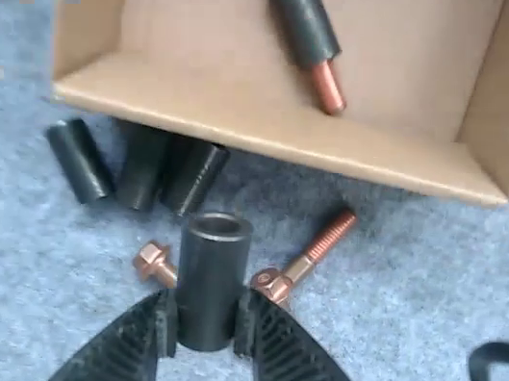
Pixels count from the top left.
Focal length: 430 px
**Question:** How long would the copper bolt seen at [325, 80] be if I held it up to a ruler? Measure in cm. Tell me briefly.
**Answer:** 2.1cm, roughly.

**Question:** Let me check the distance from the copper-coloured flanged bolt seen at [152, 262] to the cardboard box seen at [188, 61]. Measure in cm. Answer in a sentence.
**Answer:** It's about 8.9cm.

